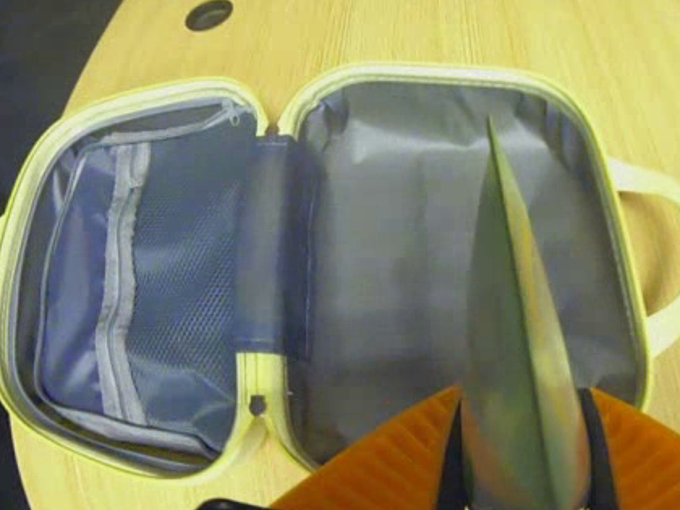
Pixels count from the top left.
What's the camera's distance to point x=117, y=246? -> Point x=117, y=246 sits about 0.393 metres away.
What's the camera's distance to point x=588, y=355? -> Point x=588, y=355 sits about 0.294 metres away.
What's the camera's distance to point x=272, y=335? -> Point x=272, y=335 sits about 0.298 metres away.
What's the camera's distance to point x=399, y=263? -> Point x=399, y=263 sits about 0.380 metres away.
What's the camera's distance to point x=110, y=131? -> Point x=110, y=131 sits about 0.422 metres away.
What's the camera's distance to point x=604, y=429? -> Point x=604, y=429 sits about 0.112 metres away.
